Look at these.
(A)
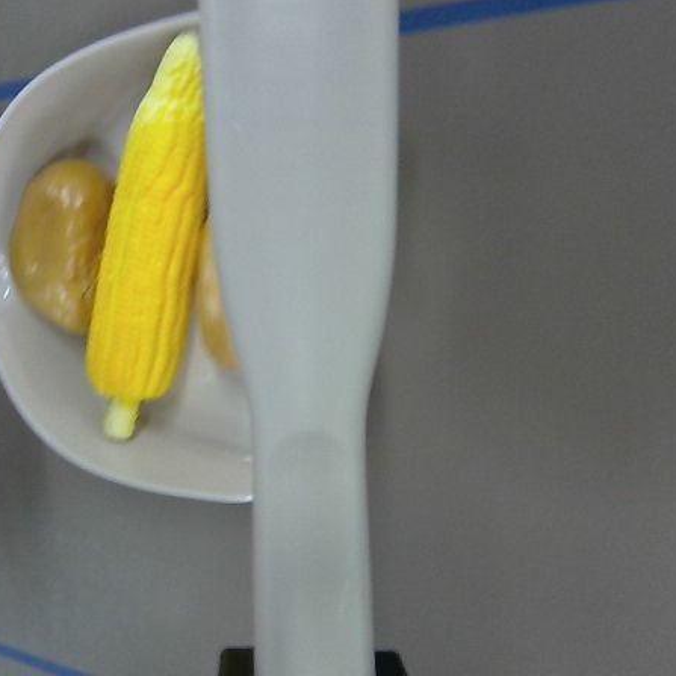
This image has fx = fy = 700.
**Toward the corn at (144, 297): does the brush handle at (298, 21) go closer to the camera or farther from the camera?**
farther

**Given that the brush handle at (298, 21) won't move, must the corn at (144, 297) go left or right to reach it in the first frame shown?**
right

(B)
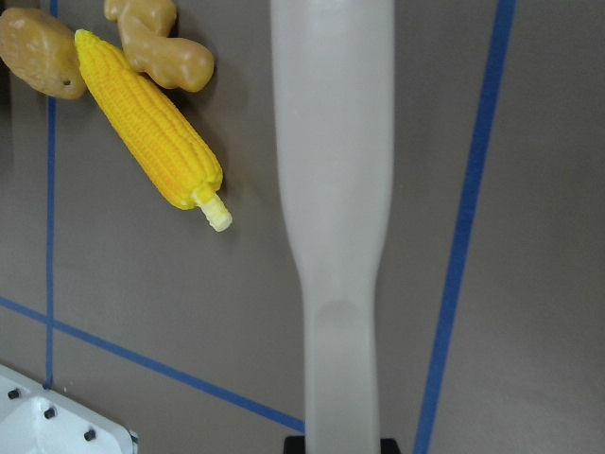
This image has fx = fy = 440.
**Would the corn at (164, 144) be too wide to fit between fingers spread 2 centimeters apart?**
yes

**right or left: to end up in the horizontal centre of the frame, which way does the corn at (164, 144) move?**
right

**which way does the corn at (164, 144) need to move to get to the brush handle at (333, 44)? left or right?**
right

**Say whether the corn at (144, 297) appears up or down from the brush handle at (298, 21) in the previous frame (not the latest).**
down

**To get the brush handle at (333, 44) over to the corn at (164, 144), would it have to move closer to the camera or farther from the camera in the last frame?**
farther

